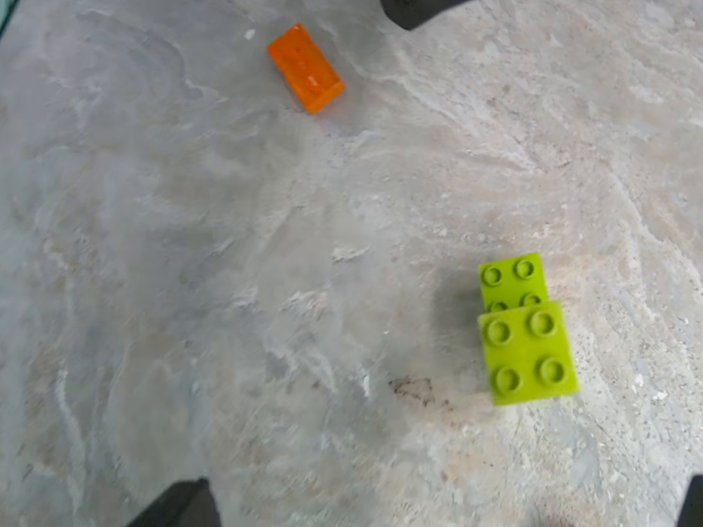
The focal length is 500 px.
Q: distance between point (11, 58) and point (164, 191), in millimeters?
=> about 215 mm
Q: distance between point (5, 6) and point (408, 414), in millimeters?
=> about 538 mm
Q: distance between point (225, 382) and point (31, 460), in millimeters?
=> about 146 mm
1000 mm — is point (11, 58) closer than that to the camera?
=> yep
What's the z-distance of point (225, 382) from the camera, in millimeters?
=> about 355 mm
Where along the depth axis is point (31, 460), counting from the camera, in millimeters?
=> about 396 mm
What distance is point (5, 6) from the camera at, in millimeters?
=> about 542 mm
